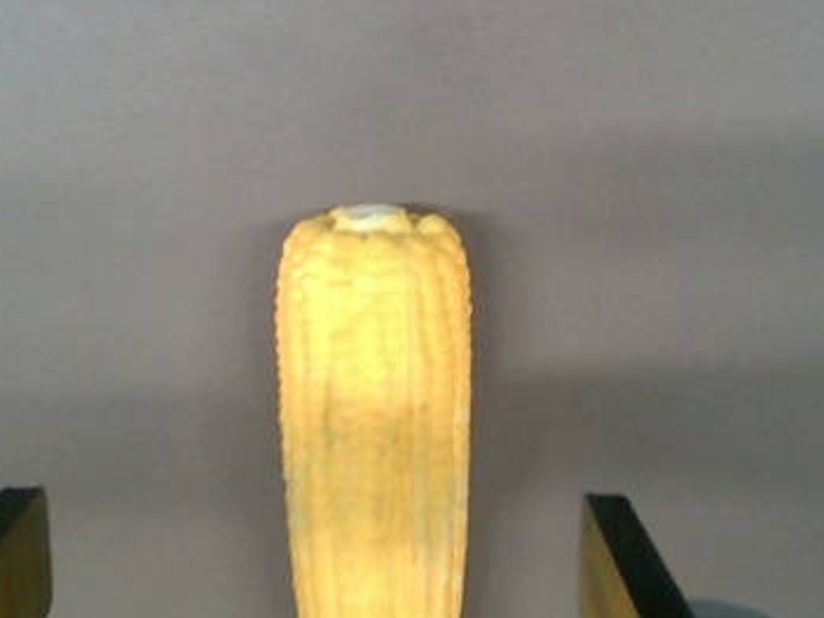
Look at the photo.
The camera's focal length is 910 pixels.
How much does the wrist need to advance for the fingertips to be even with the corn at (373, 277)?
About 6.1 cm.
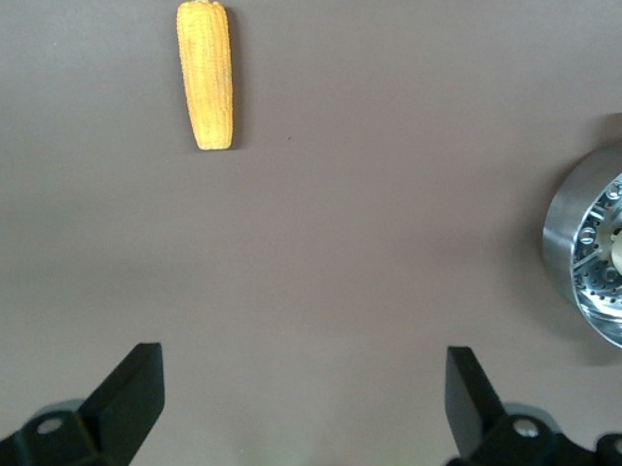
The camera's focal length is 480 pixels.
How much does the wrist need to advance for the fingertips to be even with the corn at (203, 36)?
About 34.3 cm.
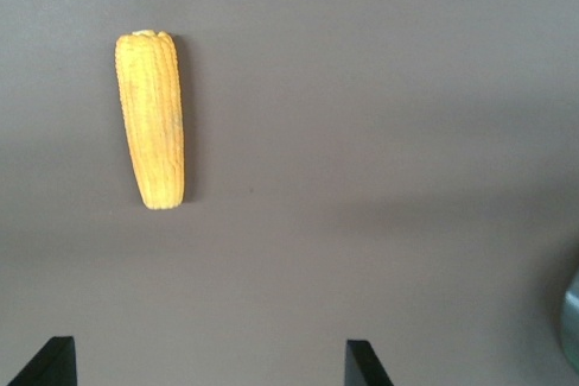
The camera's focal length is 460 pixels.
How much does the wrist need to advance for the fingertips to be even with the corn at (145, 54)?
About 22.3 cm.
